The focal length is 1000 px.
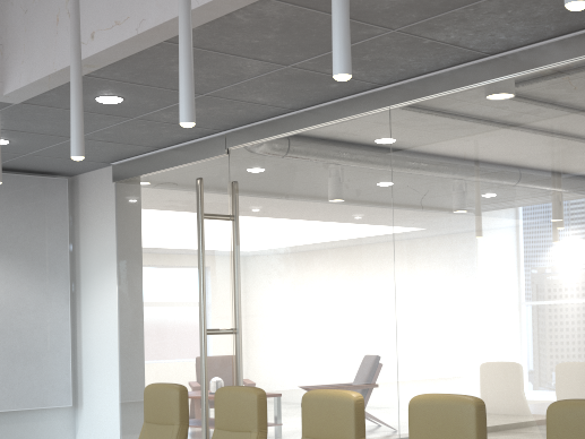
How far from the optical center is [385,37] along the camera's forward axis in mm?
6252

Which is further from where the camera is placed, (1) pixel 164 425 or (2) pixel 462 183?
(2) pixel 462 183

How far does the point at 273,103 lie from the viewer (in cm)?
795

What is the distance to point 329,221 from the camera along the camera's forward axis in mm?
7904

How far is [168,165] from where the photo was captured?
969 cm

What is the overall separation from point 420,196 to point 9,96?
3.09 metres

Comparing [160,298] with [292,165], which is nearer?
[292,165]

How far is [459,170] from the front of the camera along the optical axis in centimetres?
690

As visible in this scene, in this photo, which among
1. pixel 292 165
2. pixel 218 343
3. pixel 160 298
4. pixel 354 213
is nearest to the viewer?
pixel 354 213

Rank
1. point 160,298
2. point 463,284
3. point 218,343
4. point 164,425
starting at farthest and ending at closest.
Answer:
point 160,298, point 218,343, point 463,284, point 164,425

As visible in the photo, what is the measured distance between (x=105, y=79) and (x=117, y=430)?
14.9 ft

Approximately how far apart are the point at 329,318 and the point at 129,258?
10.1ft

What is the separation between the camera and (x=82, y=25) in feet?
21.6

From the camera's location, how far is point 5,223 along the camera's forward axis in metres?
10.5

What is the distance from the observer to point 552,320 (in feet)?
20.5

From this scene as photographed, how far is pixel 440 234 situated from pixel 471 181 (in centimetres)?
44

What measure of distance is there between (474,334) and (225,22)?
2.63 metres

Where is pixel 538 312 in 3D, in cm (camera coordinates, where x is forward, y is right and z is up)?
(633, 157, -59)

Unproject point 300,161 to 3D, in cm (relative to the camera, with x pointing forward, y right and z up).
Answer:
(822, 7, 47)

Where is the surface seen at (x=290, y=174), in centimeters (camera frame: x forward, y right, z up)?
(831, -2, 36)

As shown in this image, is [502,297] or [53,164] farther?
[53,164]

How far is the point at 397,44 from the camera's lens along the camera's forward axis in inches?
252

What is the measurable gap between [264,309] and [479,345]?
7.70 feet
